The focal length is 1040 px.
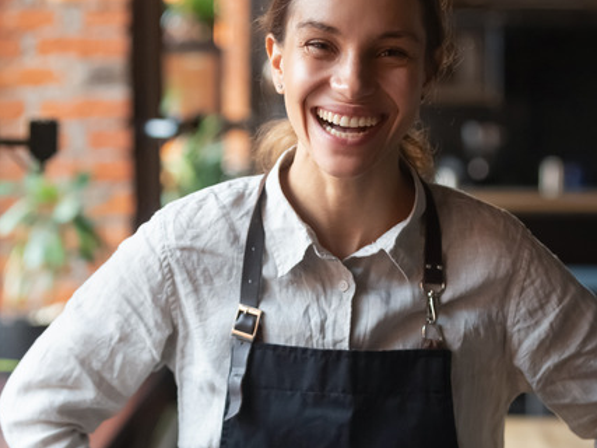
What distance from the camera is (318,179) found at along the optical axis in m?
1.27

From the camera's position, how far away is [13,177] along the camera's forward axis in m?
3.44

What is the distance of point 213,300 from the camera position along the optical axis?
1.21m

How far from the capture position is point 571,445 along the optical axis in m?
2.32

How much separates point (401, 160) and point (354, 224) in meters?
0.13

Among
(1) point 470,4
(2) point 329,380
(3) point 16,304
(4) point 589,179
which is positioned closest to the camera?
(2) point 329,380

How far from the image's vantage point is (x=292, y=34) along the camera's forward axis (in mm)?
1179

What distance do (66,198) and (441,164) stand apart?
173 inches

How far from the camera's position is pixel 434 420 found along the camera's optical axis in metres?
1.20

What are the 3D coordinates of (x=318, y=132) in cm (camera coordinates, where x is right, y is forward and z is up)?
(2, 117, 10)

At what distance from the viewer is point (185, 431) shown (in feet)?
4.19

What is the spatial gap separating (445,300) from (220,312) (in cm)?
26

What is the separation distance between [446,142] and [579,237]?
145 centimetres

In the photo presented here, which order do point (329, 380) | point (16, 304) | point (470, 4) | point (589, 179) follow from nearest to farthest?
point (329, 380)
point (16, 304)
point (470, 4)
point (589, 179)

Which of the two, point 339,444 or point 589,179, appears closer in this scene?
point 339,444

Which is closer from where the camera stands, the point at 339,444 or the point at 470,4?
the point at 339,444

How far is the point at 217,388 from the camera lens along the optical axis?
123 centimetres

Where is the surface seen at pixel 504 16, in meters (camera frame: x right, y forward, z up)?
(1.33, 6.77, 1.34)

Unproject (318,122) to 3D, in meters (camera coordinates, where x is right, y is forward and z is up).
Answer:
(0.02, 1.17, 0.11)

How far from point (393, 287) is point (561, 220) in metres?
4.69

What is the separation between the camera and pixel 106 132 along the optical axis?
313 centimetres

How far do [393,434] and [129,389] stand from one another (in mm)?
310

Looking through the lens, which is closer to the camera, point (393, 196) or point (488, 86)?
point (393, 196)
